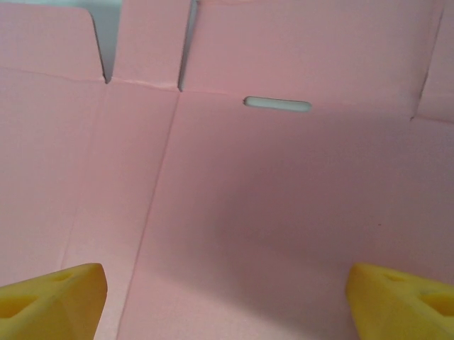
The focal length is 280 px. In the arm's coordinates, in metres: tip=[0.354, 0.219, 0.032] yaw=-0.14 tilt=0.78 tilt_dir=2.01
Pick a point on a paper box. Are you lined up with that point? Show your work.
Paper box: at (228, 214)
Going straight down, the gripper lands at: (253, 266)
Error right in the image ≈ -0.011 m
Error up in the image ≈ 0.021 m
Image right, in the arm's axes = (cos(yaw), sin(yaw)) = (cos(-0.14), sin(-0.14)) = (0.990, -0.140)
Image up, in the arm's axes = (-sin(yaw), cos(yaw)) = (0.140, 0.990)
Move = error right · image right + error up · image up = -0.011 · (0.990, -0.140) + 0.021 · (0.140, 0.990) = (-0.008, 0.022) m
Target = tip + move = (0.354, 0.219) + (-0.008, 0.022) = (0.346, 0.241) m
Length of the move = √((-0.008)² + 0.022²) = 0.023 m
Lined up (within 0.02 m)? 0.023 ≥ 0.02, so no
